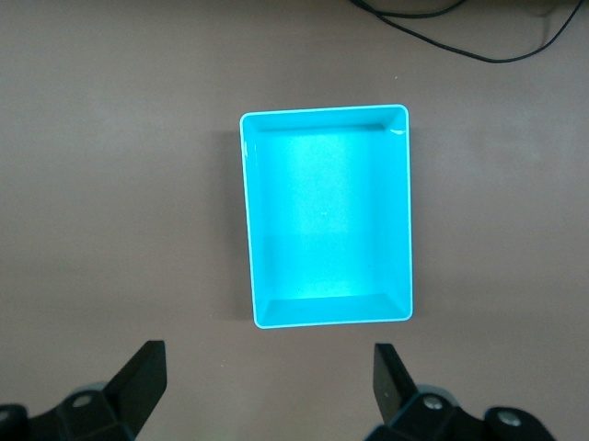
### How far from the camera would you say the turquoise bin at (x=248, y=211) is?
Looks like 0.503 meters.

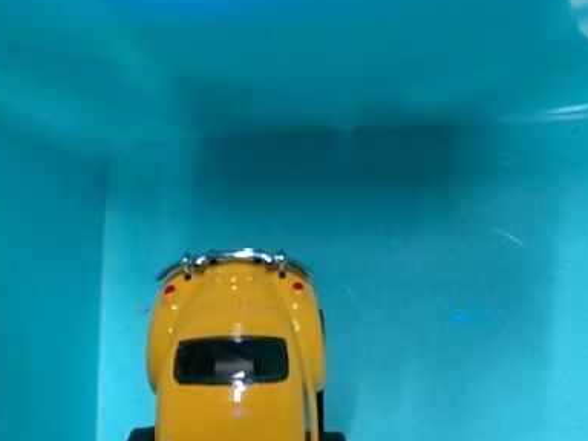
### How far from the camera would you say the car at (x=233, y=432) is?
Looks like 0.135 meters.

